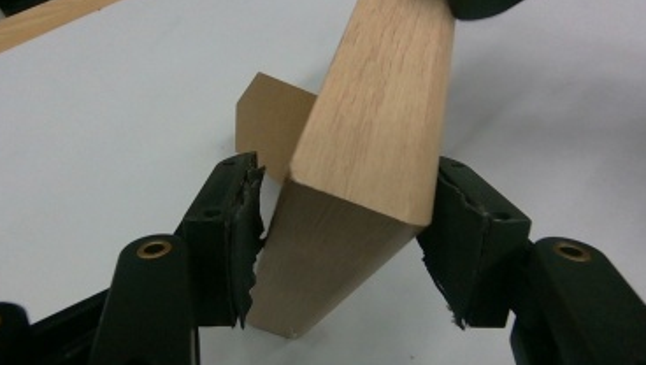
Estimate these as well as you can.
From the viewpoint of this photo, the spot at pixel (267, 141) is 0.195 meters away.
In this image, the spot at pixel (262, 64) is behind the spot at pixel (408, 42) by roughly 0.177 meters.
Looking through the camera, the spot at pixel (362, 130) is about 0.081 meters away.
From the camera's viewpoint, the closer of the spot at pixel (264, 265) and the spot at pixel (631, 265) is the spot at pixel (264, 265).
In camera coordinates, the spot at pixel (220, 241) has a depth of 0.073 meters.
